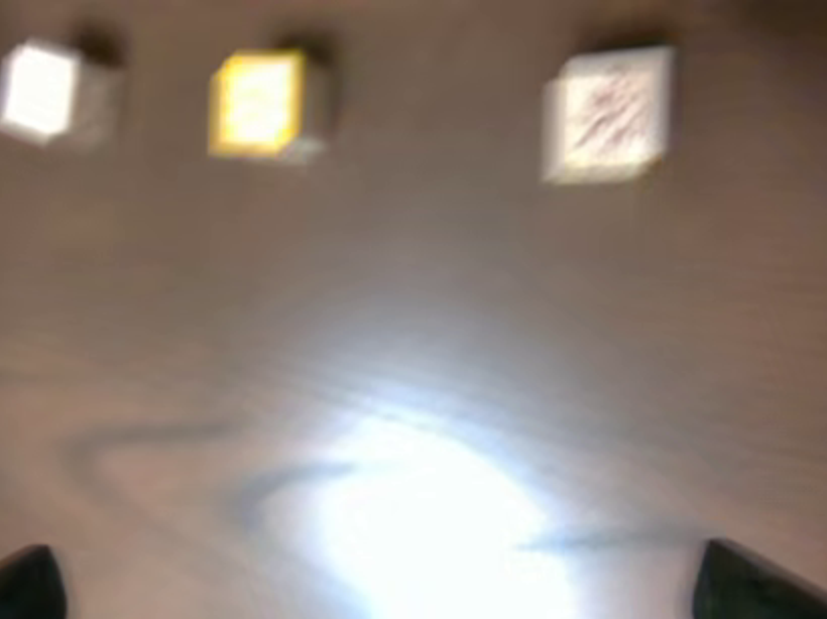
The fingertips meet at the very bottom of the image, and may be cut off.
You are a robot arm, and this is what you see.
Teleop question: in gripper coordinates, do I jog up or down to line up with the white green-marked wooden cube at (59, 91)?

up

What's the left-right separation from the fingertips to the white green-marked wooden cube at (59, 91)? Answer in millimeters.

123mm left

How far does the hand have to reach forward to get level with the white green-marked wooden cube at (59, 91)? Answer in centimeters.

21cm

